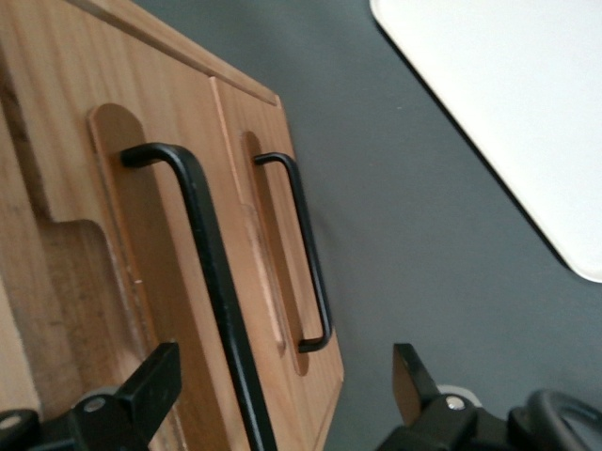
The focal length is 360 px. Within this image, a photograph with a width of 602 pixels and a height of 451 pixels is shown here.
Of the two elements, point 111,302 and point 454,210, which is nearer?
point 111,302

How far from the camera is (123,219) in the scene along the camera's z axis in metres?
0.15

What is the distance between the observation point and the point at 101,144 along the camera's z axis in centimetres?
14.6

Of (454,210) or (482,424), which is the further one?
(454,210)

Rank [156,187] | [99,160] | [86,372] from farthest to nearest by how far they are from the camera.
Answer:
[156,187]
[99,160]
[86,372]

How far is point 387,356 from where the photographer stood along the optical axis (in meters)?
0.43

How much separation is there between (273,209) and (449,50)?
241 millimetres

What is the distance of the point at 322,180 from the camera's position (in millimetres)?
419

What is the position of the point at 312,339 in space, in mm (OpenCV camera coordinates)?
(6, 98, 311)

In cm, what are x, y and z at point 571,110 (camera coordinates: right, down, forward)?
(25.3, -11.0, 34.1)

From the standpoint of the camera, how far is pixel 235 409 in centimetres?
19.3

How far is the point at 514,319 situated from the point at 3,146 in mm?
437

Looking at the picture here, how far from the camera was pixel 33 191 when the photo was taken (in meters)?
0.12

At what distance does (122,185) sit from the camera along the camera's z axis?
0.501ft

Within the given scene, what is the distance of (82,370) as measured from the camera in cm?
12.2

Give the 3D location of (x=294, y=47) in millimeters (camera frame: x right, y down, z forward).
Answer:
(-12, -200, 403)

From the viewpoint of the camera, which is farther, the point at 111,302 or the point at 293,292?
the point at 293,292

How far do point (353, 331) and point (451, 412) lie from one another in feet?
1.16

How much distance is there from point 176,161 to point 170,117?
0.07 metres

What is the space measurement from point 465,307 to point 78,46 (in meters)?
0.40

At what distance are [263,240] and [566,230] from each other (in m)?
0.30

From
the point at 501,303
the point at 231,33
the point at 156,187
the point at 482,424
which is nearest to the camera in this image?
the point at 482,424

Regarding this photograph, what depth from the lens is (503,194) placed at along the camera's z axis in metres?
0.37
